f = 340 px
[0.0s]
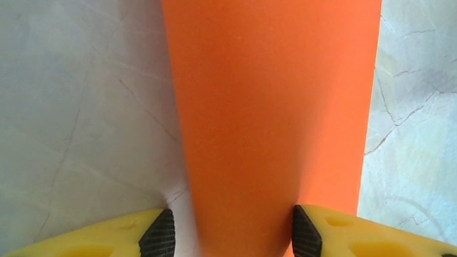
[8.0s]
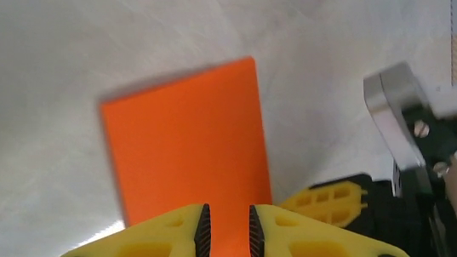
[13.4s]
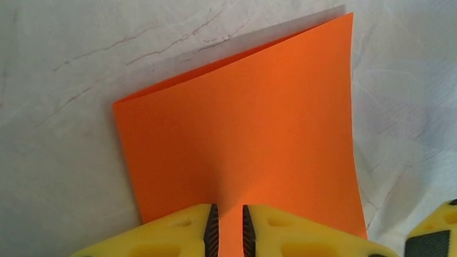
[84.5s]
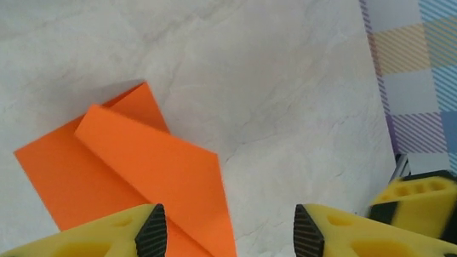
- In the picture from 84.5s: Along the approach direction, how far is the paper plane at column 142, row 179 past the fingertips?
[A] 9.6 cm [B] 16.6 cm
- A
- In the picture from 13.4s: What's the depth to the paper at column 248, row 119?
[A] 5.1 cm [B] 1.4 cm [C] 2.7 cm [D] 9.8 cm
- D
